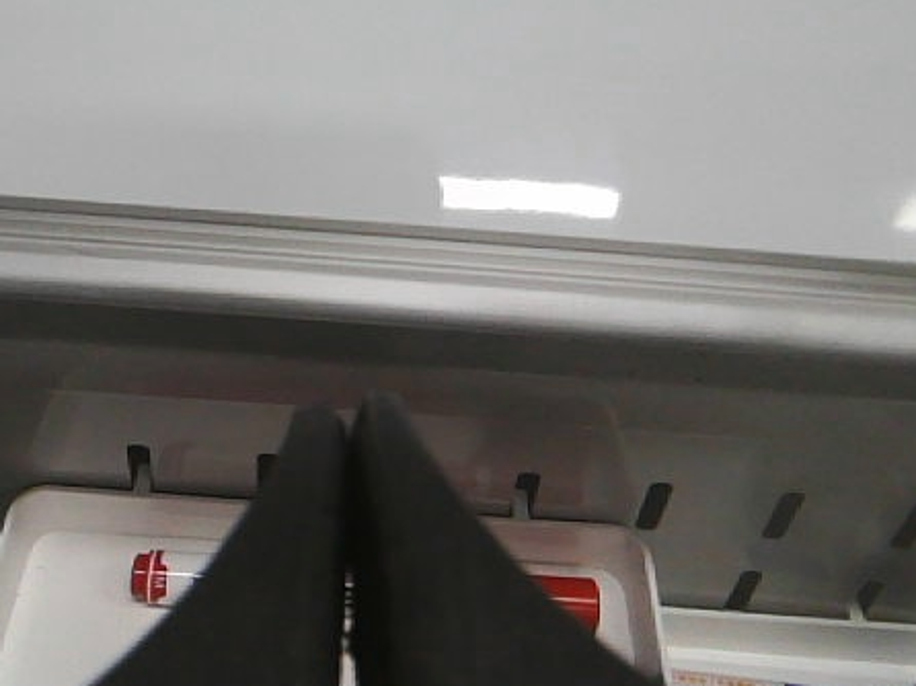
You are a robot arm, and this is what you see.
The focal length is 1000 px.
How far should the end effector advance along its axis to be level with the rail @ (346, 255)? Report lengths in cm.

Roughly 9.0 cm ahead of the tips.

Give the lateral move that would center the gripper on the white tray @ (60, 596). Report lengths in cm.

Roughly 8.7 cm to the left for the white tray @ (60, 596).

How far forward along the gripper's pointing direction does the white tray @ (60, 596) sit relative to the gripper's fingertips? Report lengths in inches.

The white tray @ (60, 596) is 5.8 in ahead.

